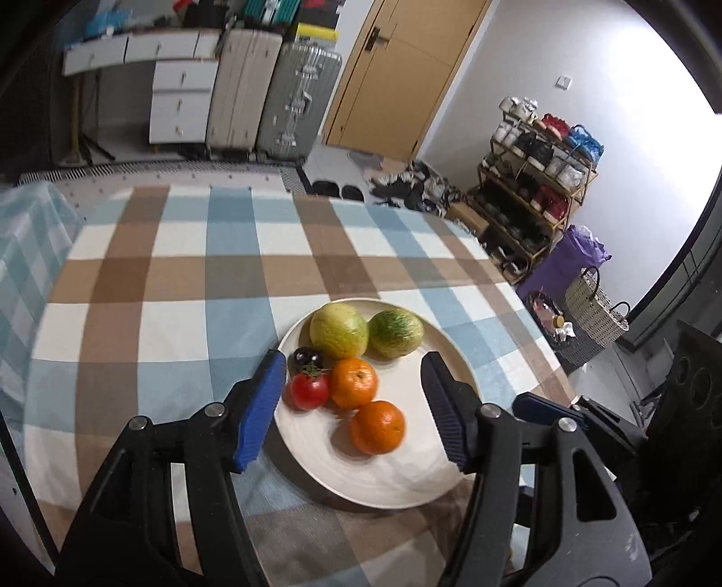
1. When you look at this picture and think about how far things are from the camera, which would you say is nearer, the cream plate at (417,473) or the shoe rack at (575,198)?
The cream plate.
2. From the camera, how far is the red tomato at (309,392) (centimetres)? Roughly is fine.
~19 centimetres.
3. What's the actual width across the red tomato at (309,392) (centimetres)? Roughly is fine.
~3 centimetres.
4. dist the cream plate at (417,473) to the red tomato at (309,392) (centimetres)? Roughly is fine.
~12 centimetres.
